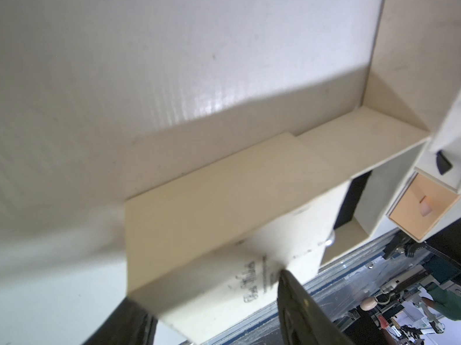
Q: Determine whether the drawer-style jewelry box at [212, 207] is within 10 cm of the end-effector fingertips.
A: yes
